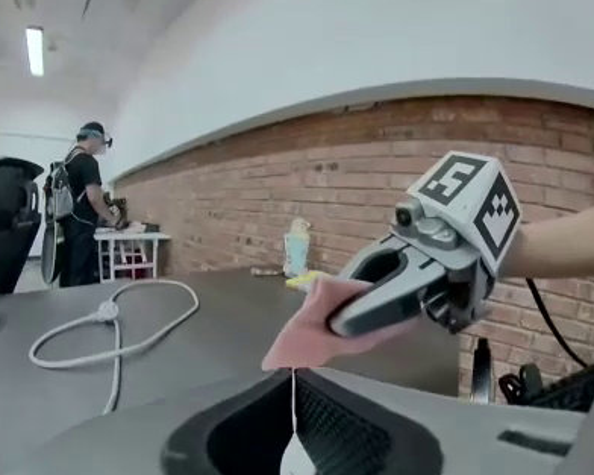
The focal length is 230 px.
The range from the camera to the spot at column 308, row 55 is 83 cm.
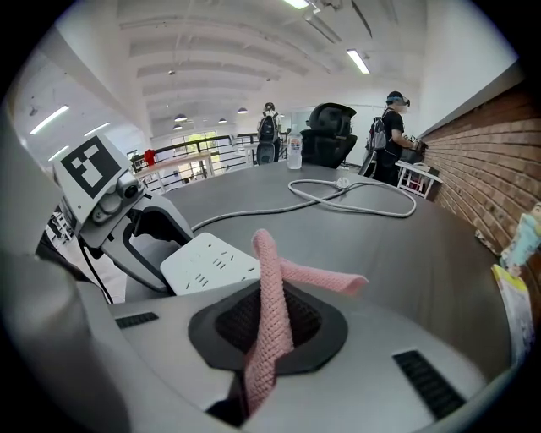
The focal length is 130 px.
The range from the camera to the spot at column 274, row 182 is 44 cm.
